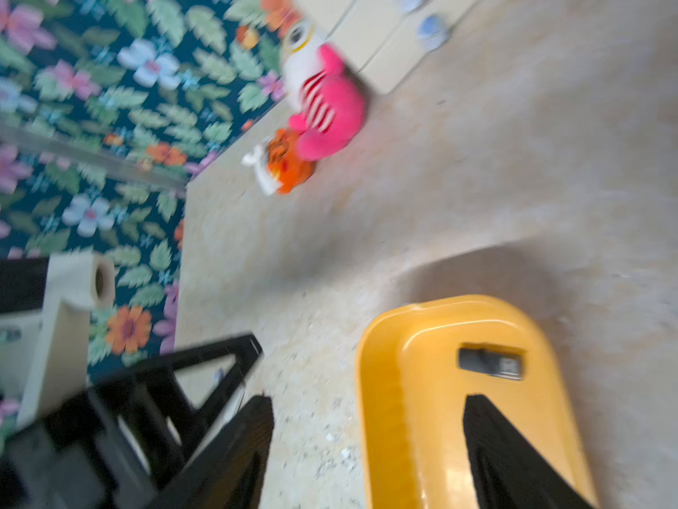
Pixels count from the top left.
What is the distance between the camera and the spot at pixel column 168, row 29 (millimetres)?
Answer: 479 millimetres
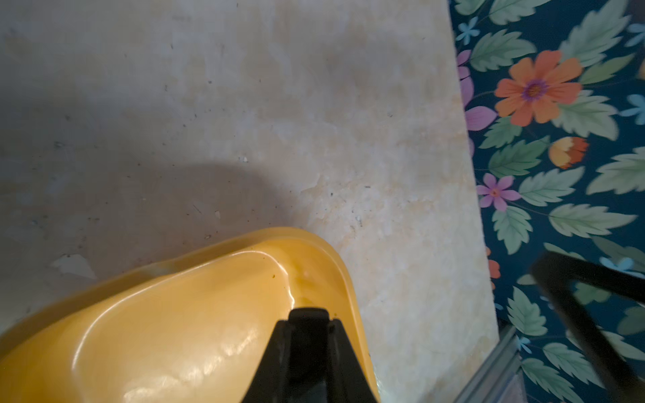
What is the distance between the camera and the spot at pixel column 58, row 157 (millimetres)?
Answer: 126 millimetres
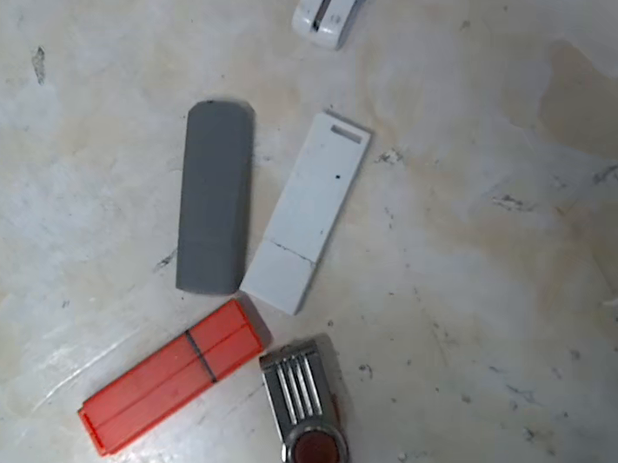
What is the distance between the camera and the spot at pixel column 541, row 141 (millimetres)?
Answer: 182 millimetres
